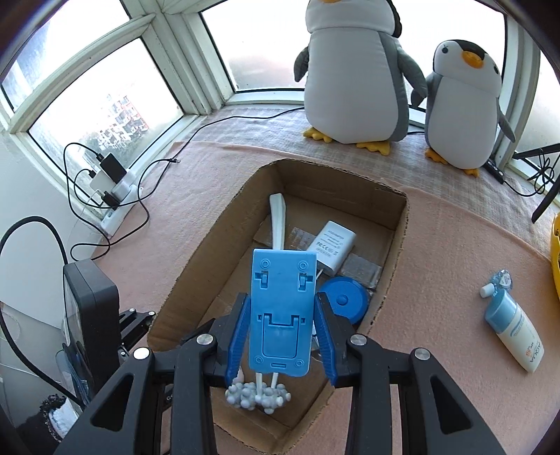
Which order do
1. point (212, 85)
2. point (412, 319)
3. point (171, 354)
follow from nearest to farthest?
point (171, 354), point (412, 319), point (212, 85)

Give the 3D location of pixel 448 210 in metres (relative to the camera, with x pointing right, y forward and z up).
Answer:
(0.221, 0.222, 0.044)

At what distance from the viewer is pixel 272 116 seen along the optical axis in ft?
1.37

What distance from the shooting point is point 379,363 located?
0.06m

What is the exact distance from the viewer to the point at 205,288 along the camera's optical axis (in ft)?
0.74

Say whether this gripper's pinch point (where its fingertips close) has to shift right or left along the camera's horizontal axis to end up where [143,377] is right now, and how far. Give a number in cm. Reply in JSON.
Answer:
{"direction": "left", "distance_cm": 4.8}

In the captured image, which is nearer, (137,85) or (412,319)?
(412,319)

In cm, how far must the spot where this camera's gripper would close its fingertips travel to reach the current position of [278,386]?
9.6

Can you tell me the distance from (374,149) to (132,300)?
451mm

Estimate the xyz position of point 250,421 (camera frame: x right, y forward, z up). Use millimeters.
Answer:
(-28, 145, -161)

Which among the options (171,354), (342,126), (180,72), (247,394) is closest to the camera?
(171,354)

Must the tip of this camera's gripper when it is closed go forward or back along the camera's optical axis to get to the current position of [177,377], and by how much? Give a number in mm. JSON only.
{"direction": "back", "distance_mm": 74}

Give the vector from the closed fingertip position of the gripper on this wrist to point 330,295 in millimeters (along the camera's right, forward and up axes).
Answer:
(45, 66, -12)

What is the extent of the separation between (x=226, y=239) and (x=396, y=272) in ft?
0.62

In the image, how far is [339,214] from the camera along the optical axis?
0.25 metres

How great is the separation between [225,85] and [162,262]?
0.49 m

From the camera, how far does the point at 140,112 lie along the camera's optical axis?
0.39 metres

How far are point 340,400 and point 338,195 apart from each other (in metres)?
0.22

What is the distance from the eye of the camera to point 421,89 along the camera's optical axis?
193 millimetres

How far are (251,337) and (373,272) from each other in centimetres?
14.7

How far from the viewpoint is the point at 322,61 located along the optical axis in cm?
22.0

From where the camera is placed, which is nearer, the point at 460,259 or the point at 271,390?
the point at 271,390

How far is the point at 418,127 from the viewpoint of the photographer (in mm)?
303

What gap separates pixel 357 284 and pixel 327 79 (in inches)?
10.93

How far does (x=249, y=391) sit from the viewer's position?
0.14 meters

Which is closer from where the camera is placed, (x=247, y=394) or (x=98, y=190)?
(x=247, y=394)

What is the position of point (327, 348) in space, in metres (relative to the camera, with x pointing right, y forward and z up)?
(0.018, 0.079, -0.042)
